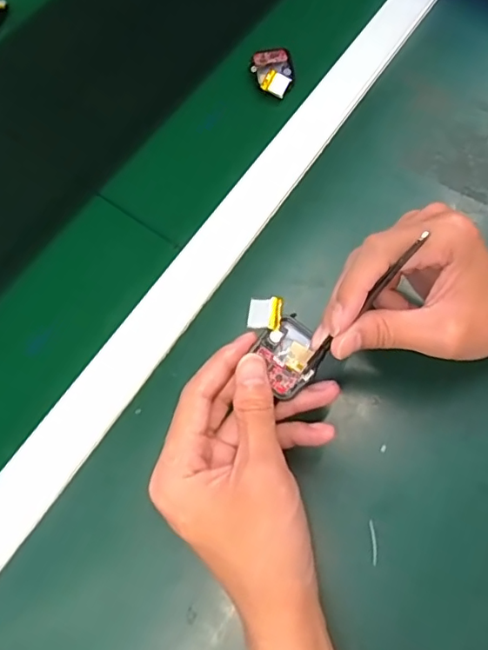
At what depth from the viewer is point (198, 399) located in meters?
0.311

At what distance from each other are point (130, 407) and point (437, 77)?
15.01 inches

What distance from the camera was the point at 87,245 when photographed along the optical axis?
42.8 cm

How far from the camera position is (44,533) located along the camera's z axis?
375mm

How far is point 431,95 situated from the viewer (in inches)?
17.22

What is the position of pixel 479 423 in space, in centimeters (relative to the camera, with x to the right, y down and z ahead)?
(15.5, 6.1, 35.9)

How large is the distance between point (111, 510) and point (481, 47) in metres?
0.494

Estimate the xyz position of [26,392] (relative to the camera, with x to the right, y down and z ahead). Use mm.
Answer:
(-150, 42, 403)

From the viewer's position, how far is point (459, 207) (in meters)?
0.407

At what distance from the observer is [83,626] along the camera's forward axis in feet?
1.178

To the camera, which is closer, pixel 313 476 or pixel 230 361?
pixel 230 361

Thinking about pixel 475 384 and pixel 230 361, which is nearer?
pixel 230 361

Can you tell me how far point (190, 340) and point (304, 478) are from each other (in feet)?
0.388

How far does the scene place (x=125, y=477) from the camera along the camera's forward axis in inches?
14.92

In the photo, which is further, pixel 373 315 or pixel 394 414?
pixel 394 414

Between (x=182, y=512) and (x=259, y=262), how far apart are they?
0.178 metres

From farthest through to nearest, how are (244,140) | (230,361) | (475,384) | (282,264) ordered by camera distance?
(244,140) → (282,264) → (475,384) → (230,361)

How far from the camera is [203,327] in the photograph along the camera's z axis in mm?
393

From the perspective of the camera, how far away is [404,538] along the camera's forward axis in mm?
352

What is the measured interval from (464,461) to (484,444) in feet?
0.056

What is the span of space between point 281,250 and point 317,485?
161mm

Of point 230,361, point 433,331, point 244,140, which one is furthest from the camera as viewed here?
point 244,140

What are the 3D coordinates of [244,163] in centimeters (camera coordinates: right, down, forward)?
(0.1, -13.9, 44.0)
